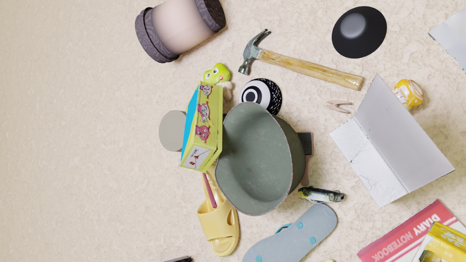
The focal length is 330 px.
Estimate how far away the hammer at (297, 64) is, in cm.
84.6
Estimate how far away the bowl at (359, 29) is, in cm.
76.1
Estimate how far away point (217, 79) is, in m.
0.949
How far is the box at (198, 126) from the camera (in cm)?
88.8
